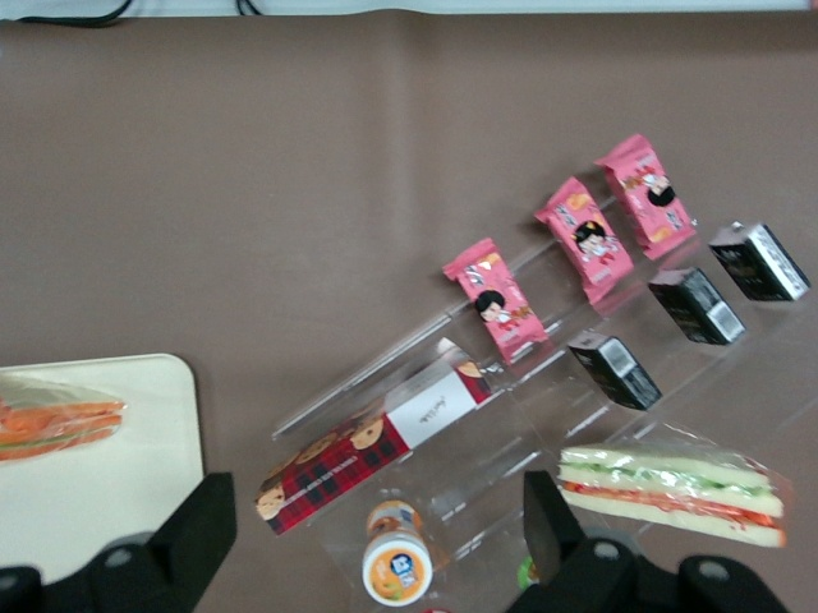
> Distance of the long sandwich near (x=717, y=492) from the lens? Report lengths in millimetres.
334 mm or so.
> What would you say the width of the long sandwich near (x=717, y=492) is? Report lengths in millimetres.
Around 59 mm, I'd say.
